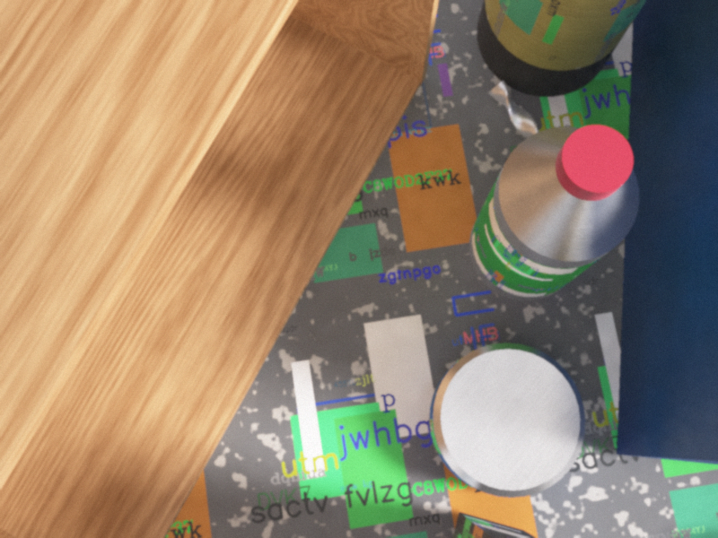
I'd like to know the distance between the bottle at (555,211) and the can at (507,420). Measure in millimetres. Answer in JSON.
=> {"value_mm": 138}
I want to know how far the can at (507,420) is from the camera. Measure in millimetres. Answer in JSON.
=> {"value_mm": 461}
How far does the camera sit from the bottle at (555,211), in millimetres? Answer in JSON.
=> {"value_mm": 378}
